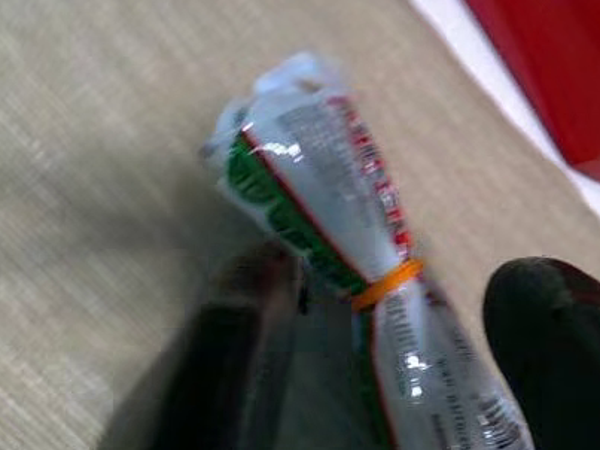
The rolled food packet at (366, 306) has a depth from the camera of 12.8 centimeters.
The point at (399, 282) has a depth from the camera of 12.7 centimeters.
The point at (195, 145) has a depth from the camera of 15.2 centimeters.
The point at (14, 181) has a depth from the camera of 12.7 centimeters.
The point at (6, 43) has a depth from the camera of 13.8 centimeters.
The point at (279, 222) has a depth from the camera of 12.7 centimeters.
Subtracting the depth of the point at (113, 64) from that of the point at (253, 49) gives 2.6 centimeters.
